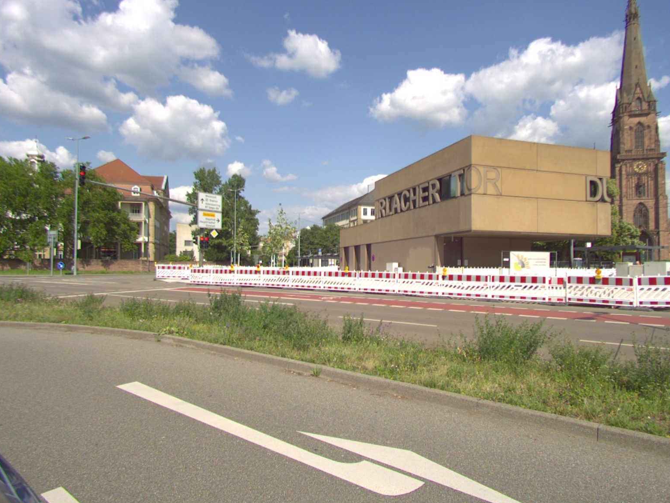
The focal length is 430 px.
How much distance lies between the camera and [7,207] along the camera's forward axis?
235ft

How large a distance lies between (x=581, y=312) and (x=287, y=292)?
12960 millimetres

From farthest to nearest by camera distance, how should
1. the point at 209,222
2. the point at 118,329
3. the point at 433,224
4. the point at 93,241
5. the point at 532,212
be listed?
1. the point at 93,241
2. the point at 209,222
3. the point at 433,224
4. the point at 532,212
5. the point at 118,329

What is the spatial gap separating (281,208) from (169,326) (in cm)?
2546

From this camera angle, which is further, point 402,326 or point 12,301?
point 12,301

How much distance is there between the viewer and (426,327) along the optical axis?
403 inches

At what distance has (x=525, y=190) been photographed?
22.3 m

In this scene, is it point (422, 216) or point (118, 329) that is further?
point (422, 216)

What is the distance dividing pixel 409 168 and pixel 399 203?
299 cm

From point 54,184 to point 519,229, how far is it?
81484 mm

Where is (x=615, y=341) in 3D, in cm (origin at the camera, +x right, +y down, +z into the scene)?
(543, 168, 828)

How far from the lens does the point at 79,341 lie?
7.98m

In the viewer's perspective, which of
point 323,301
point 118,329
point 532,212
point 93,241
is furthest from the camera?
point 93,241

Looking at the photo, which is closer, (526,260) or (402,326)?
(402,326)

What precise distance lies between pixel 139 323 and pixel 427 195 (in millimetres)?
19729

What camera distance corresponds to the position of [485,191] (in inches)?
850

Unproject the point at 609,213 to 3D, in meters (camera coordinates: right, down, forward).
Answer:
(15.31, -2.07, 23.83)

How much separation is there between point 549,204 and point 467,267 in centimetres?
545

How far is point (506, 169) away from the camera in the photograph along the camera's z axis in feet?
72.3

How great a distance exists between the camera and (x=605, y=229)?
77.8 ft

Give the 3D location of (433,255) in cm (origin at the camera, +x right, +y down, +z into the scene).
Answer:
(567, 25, 2482)

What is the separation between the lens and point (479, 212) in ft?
70.4

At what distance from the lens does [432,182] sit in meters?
25.1
